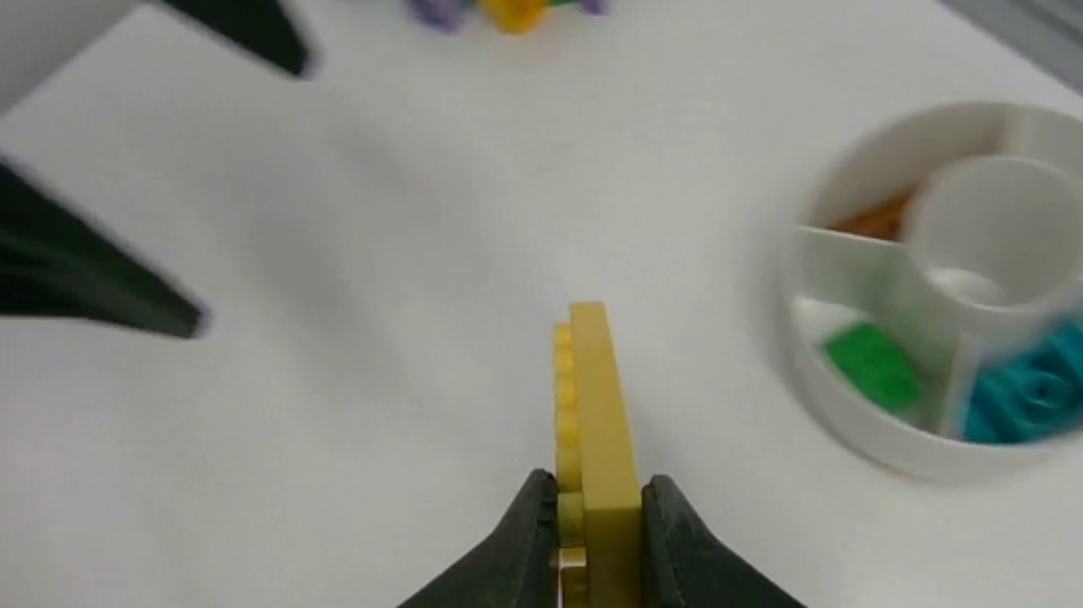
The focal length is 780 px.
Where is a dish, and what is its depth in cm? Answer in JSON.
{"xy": [960, 454], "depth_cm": 28.6}
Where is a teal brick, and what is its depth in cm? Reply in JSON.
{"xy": [1050, 384], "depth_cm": 30.0}
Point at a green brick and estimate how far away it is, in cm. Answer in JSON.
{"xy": [875, 368], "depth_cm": 33.9}
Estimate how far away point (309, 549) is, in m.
0.415
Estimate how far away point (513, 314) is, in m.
0.436
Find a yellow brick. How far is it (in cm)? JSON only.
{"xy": [591, 388], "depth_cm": 15.9}
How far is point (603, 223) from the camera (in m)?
0.442
